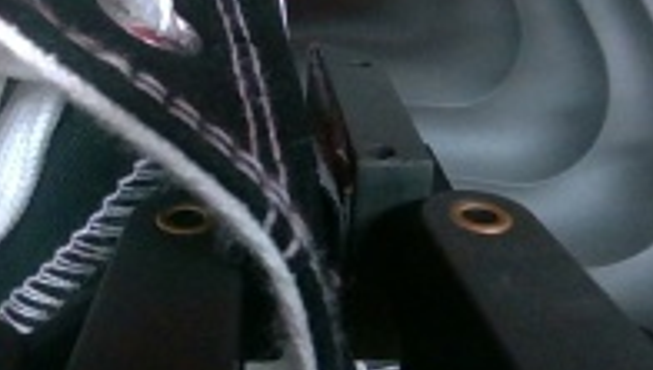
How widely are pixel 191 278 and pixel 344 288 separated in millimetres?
23

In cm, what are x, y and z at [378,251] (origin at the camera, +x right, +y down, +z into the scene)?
(0.6, 0.7, 8.5)

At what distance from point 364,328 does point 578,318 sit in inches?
1.10

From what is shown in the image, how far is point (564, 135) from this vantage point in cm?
21.2

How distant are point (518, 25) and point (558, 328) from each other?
165mm

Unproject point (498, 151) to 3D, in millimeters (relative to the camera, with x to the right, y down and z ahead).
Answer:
(48, -10, 213)

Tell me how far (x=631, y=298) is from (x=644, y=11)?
7.9 cm

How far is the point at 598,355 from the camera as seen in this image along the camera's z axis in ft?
0.200

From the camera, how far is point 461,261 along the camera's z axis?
7.2 cm

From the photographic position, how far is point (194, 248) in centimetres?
7.2

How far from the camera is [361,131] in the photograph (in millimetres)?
88

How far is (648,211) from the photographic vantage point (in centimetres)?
20.9

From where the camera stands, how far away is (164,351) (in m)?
0.059

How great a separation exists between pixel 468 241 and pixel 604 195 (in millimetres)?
149

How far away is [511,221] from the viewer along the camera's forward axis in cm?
7.9

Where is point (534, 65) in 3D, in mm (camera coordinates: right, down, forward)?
(59, -35, 213)

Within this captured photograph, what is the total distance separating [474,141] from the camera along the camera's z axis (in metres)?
0.213

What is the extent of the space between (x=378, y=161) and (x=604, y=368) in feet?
0.104
